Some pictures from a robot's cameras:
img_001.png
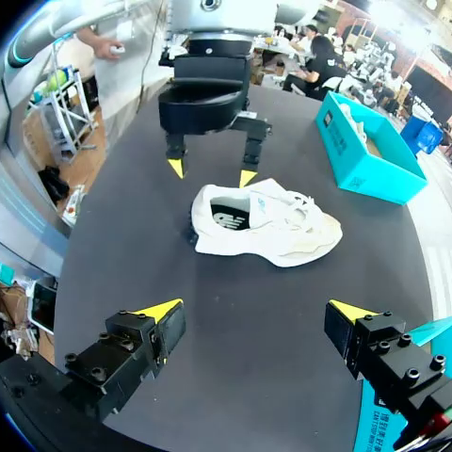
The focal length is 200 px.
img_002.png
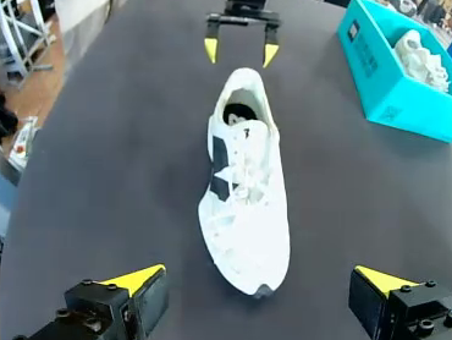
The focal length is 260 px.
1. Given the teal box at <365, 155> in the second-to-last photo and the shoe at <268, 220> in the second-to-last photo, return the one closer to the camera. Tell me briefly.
That would be the shoe.
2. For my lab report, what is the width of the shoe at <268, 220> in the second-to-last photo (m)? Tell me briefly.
Something like 0.131 m.
